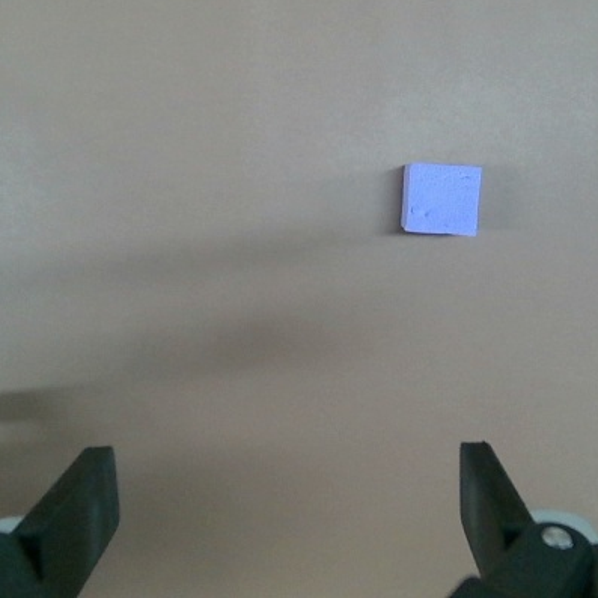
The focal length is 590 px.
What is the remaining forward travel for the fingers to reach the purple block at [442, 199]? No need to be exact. Looks like 34 cm.
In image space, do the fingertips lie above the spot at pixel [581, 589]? Yes.
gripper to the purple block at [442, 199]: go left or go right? My answer: right.
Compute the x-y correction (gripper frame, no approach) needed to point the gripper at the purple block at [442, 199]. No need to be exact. Move the gripper 11 cm to the right and 5 cm up.
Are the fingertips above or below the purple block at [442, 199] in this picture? In the picture, the fingertips are below the purple block at [442, 199].
